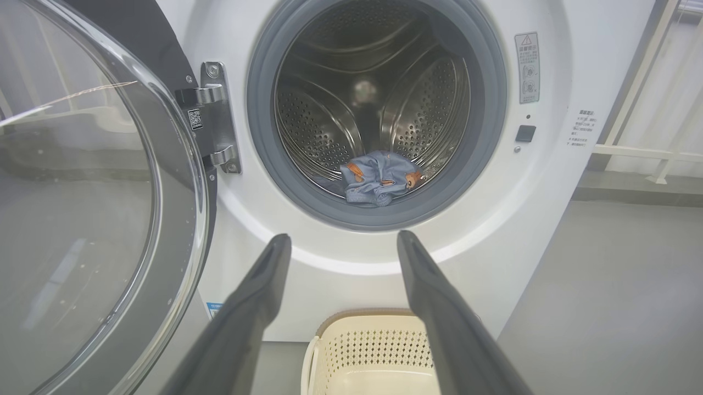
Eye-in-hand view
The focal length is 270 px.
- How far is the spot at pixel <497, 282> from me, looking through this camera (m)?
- 0.47 m.
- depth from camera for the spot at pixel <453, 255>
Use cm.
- 44 cm.
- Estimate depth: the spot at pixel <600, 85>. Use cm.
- 31 cm.
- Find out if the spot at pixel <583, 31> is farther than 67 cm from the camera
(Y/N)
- N.
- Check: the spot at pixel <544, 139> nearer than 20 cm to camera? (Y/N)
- N.
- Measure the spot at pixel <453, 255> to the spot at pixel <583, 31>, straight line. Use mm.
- 332 mm.
